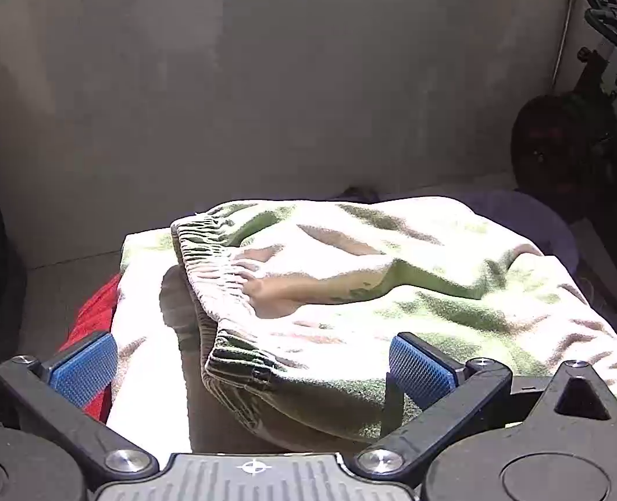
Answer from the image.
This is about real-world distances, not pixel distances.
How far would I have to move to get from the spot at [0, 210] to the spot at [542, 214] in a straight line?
That's roughly 1907 millimeters.

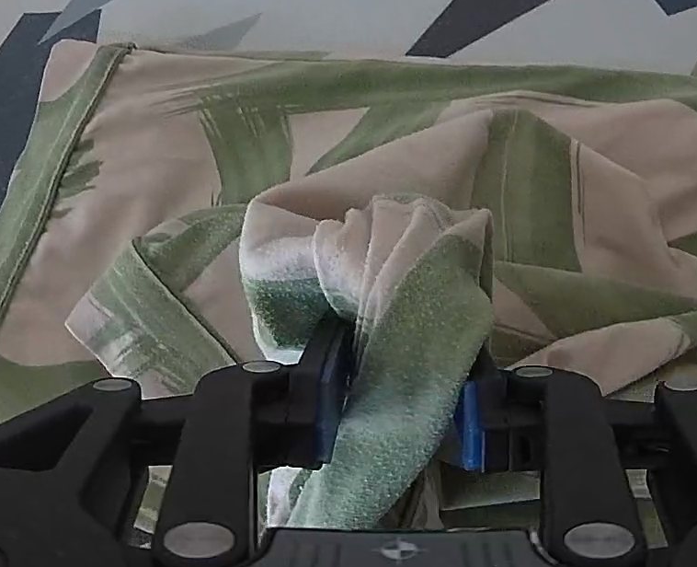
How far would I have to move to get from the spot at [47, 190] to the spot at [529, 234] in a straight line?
That's roughly 189 millimeters.

